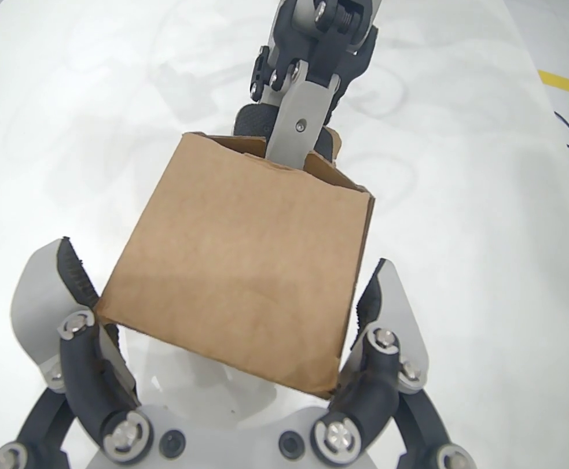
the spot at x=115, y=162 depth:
186 mm
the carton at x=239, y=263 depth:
91 mm
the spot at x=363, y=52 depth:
133 mm
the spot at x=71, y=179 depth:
173 mm
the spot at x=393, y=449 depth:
156 mm
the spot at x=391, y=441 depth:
157 mm
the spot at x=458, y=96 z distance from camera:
295 mm
